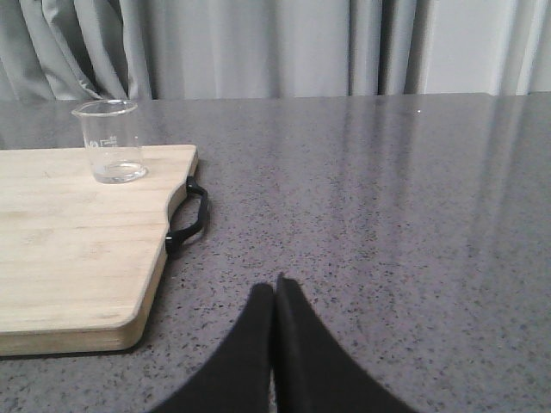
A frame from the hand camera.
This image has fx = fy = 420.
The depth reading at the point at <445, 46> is 710 mm.
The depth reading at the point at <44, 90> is 741 mm.
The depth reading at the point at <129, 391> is 188 mm.
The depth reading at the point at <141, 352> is 209 mm.
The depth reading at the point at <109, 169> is 353 mm.
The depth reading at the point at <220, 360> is 76 mm.
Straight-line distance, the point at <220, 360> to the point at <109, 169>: 311 mm.
